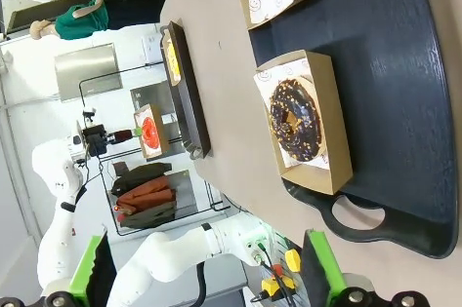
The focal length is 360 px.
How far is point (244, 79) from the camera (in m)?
0.594
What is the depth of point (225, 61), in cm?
66.6
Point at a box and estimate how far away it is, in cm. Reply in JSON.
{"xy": [260, 8], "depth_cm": 39.3}
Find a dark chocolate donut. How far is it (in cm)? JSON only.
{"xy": [294, 117], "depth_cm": 37.4}
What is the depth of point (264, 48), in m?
0.445
